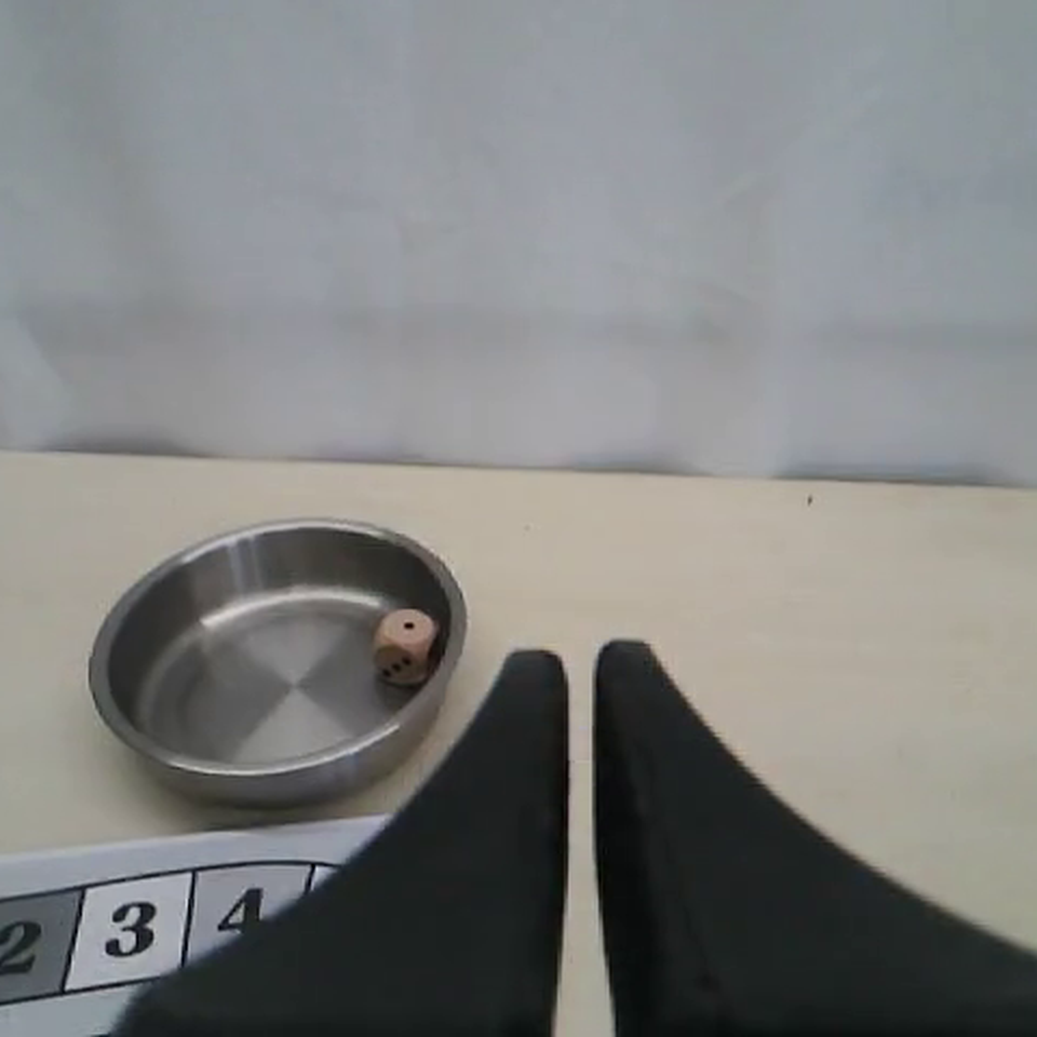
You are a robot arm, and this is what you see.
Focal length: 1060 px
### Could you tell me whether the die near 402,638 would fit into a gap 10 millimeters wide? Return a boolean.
False

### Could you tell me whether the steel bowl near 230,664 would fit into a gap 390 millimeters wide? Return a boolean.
True

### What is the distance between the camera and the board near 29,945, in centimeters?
43.9 centimeters.

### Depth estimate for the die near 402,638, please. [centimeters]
The camera is 54.3 centimeters from the die near 402,638.

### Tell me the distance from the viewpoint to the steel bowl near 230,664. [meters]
The depth is 0.565 meters.

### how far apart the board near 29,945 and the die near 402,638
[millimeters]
Roughly 205 millimeters.

